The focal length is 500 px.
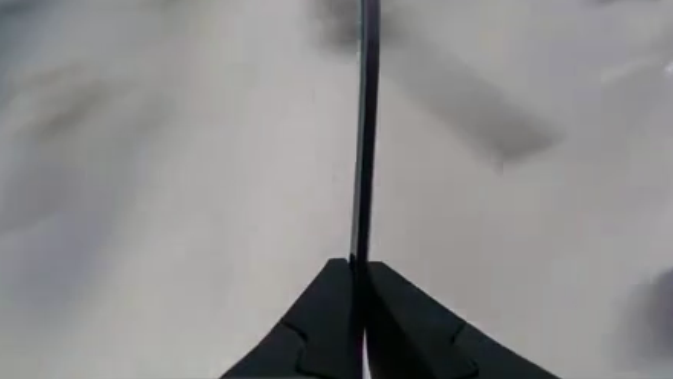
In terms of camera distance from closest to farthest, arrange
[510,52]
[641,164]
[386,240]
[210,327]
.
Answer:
[210,327] < [386,240] < [641,164] < [510,52]

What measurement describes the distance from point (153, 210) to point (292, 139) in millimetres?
103

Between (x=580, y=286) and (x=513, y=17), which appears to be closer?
(x=580, y=286)

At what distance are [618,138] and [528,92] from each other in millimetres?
70

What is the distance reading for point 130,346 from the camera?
0.250 metres

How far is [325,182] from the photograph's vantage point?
320 millimetres

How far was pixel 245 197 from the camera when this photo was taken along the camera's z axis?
309mm

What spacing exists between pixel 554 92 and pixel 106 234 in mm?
331

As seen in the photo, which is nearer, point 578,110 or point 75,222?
point 75,222

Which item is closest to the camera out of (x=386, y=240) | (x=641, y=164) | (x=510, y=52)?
(x=386, y=240)

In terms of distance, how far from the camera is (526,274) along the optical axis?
290 millimetres

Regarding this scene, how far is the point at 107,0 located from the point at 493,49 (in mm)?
326

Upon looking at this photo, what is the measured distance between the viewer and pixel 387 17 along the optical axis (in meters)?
0.424

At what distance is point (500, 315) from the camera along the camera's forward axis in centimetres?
27.4

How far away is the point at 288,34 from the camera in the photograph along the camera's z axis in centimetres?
40.4

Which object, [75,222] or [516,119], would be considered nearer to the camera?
[75,222]

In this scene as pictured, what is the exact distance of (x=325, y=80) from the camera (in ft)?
1.229

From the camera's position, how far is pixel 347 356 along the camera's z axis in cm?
6.6

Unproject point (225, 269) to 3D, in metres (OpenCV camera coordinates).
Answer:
(-0.064, 0.046, 0.280)

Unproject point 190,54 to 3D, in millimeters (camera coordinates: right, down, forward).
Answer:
(-115, -106, 383)

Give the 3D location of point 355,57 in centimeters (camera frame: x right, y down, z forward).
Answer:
(1.4, -10.4, 39.1)

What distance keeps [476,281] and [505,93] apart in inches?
6.36

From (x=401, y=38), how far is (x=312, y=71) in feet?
0.273
